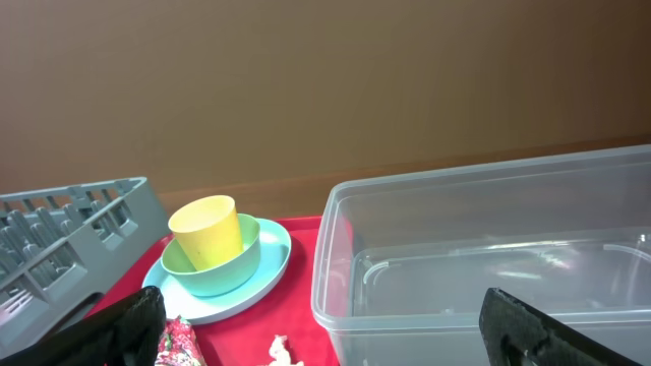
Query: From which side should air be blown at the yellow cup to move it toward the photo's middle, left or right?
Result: left
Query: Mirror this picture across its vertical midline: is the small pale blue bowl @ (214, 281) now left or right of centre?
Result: right
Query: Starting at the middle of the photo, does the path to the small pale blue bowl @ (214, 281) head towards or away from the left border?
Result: towards
